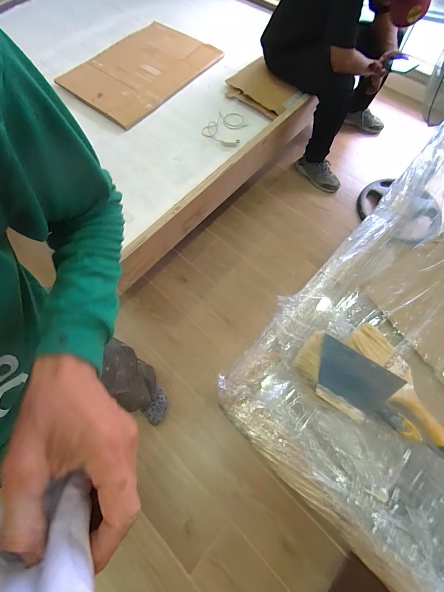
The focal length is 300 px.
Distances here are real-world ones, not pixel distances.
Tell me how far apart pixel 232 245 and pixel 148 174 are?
559 millimetres

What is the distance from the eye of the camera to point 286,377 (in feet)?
1.883

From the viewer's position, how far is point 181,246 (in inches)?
59.39

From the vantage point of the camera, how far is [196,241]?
153.9cm

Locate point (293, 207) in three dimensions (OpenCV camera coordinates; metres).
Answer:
(0.402, -0.515, 1.645)

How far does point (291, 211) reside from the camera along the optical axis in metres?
1.641

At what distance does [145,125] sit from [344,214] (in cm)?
113.0

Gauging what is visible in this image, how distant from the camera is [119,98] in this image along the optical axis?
52.48 inches

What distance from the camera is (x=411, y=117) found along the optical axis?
68.47 inches

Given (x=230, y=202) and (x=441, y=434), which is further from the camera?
(x=230, y=202)

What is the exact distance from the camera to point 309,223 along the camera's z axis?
5.236 ft

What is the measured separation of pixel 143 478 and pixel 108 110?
159.8 centimetres

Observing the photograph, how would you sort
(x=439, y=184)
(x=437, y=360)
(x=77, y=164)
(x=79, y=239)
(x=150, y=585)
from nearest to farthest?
1. (x=77, y=164)
2. (x=79, y=239)
3. (x=437, y=360)
4. (x=439, y=184)
5. (x=150, y=585)

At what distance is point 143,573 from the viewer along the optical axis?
114.6 cm

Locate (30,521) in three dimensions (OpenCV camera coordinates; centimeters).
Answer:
(-11.4, 13.0, 19.6)

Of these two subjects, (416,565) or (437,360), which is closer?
(416,565)

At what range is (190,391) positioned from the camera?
4.331ft

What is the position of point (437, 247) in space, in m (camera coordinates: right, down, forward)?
(0.477, -0.116, 0.668)

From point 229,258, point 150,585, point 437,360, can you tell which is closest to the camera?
point 437,360

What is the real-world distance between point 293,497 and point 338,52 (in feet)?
5.824

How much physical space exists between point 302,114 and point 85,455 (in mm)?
1625

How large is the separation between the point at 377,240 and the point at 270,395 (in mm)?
413

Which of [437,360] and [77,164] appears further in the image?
[437,360]
